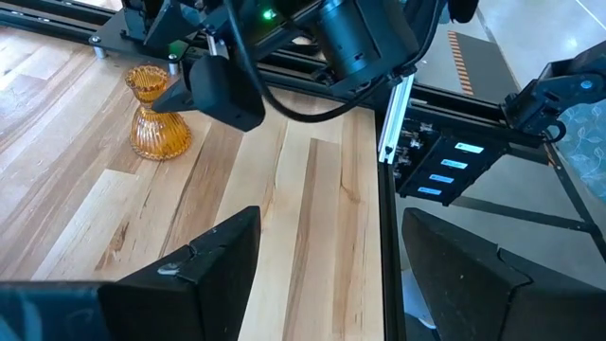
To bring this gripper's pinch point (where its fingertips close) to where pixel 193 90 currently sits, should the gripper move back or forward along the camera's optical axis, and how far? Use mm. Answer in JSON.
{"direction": "forward", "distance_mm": 106}

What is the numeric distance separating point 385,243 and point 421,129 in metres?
0.249

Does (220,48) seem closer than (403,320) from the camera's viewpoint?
Yes

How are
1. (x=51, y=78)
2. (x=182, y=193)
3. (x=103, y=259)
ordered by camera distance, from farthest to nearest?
(x=51, y=78) > (x=182, y=193) > (x=103, y=259)

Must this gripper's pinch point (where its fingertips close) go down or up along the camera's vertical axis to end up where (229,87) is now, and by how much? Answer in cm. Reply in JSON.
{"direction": "up", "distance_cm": 8.1}

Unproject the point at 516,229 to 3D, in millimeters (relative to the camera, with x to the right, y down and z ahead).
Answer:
(948, 253, 1363)

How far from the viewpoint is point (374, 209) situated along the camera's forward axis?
37.3 cm

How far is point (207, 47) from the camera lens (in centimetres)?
48.1

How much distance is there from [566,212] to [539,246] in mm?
331

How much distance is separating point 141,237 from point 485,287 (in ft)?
1.015

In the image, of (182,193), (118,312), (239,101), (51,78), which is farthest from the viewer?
(51,78)

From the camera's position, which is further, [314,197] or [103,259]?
[314,197]

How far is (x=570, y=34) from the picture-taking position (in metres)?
2.161

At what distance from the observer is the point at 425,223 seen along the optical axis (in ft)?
0.298

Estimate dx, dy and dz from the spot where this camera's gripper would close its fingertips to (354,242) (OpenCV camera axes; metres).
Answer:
(0.045, 0.057, 0.232)

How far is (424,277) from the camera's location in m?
0.091

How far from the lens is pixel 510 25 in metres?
2.151

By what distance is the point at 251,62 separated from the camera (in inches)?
9.31

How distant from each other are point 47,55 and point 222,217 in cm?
35.7

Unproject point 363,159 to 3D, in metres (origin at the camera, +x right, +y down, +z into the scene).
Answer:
(0.079, -0.019, 0.420)

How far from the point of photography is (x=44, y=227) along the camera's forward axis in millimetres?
286

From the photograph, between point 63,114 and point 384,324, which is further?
point 63,114

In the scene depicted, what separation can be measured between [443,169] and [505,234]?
1.025 metres

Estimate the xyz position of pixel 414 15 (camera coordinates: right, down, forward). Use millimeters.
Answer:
(129, -187, 360)

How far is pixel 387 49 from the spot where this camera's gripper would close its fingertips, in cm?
16.9

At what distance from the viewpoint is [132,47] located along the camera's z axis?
0.432 m

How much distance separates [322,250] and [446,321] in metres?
0.251
